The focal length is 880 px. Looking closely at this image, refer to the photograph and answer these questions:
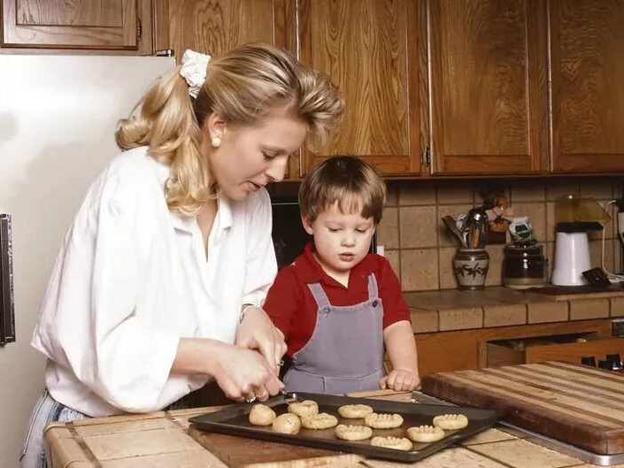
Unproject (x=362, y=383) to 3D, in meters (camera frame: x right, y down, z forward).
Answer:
(0.11, 0.33, 1.94)

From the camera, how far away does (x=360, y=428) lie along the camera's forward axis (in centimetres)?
114

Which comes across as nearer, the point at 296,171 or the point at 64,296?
the point at 64,296

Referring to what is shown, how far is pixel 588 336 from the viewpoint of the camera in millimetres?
3019

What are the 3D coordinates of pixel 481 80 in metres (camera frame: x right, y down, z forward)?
(0.60, -0.54, 3.12)

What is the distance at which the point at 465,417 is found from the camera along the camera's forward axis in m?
1.18

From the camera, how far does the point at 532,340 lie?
9.73 ft

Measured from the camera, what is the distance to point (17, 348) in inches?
91.3

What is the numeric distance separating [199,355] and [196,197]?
0.29 m

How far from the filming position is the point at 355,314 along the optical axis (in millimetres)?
2004

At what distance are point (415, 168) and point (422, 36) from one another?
45 cm

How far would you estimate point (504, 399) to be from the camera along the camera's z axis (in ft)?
4.05

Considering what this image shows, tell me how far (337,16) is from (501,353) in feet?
4.00

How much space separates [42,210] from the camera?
7.69 feet

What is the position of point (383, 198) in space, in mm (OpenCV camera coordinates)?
(164, -81, 2013)

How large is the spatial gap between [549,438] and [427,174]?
2.00m

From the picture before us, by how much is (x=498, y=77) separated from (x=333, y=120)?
1703mm

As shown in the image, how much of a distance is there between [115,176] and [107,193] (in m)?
0.03

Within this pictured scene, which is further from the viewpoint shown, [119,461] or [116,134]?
[116,134]

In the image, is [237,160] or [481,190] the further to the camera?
[481,190]

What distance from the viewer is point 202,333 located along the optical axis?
156cm

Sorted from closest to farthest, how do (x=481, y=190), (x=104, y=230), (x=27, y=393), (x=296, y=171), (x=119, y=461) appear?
1. (x=119, y=461)
2. (x=104, y=230)
3. (x=27, y=393)
4. (x=296, y=171)
5. (x=481, y=190)

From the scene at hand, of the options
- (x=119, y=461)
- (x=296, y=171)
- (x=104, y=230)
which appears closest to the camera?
(x=119, y=461)
